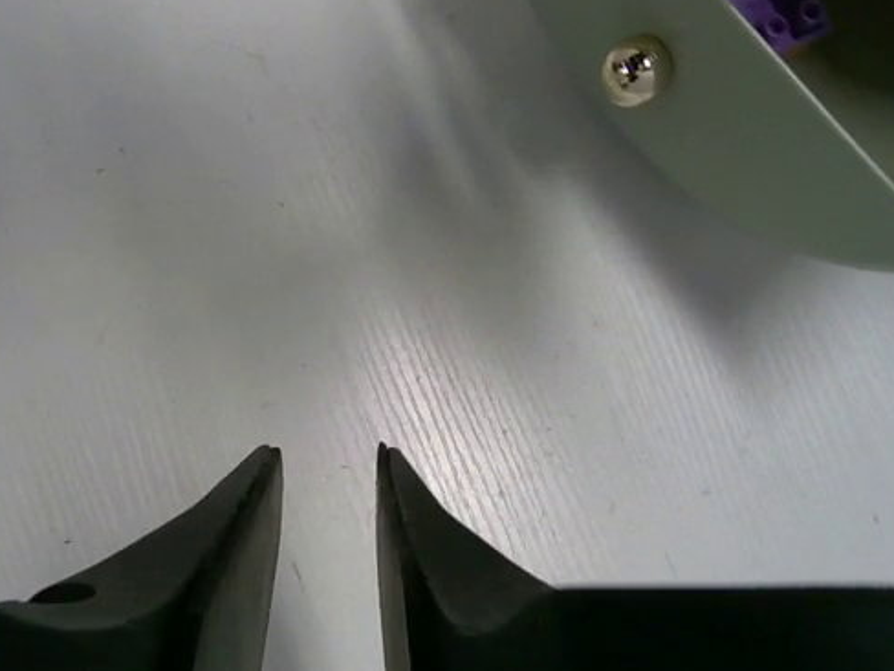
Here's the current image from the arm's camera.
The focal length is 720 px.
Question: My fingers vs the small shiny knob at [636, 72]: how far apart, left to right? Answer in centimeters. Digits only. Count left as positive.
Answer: -9.5

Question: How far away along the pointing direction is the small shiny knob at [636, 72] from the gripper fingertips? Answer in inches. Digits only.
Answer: 5.5

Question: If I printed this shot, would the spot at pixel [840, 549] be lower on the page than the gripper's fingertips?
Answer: yes

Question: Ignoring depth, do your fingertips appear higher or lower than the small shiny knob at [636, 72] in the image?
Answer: lower

